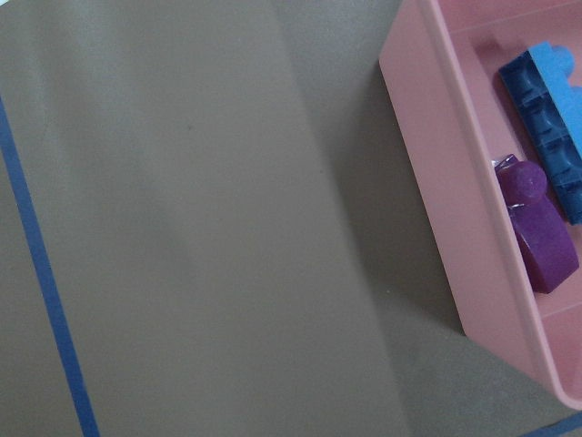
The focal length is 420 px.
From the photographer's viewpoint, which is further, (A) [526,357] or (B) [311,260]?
(B) [311,260]

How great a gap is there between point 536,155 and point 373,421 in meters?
0.23

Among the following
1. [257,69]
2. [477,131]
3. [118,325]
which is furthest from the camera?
[257,69]

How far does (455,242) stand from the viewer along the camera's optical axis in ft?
0.89

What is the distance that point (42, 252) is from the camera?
0.925ft

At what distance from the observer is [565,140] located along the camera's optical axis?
0.29 metres

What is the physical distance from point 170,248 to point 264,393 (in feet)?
0.39

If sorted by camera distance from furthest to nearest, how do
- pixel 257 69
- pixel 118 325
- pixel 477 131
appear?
1. pixel 257 69
2. pixel 118 325
3. pixel 477 131

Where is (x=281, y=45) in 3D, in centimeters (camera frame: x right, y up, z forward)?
(-0.7, 12.7, 30.6)

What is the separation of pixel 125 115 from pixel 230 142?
75mm

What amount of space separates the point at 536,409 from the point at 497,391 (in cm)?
3.3

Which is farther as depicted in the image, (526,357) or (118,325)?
(118,325)

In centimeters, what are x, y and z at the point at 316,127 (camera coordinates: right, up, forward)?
(1.8, 6.8, 30.4)

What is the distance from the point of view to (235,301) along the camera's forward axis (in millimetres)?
291

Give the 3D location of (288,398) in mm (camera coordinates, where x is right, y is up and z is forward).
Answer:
(-2, -121, 290)

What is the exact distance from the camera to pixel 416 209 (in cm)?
30.7

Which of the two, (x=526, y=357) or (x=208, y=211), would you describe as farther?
(x=208, y=211)

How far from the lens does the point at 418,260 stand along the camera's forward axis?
305mm

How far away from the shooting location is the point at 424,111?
25.5 centimetres

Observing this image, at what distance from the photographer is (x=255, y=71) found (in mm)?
303

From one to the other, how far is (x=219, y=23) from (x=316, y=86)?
0.273 ft

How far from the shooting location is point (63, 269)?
282 mm

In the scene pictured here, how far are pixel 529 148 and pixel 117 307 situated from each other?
318 millimetres
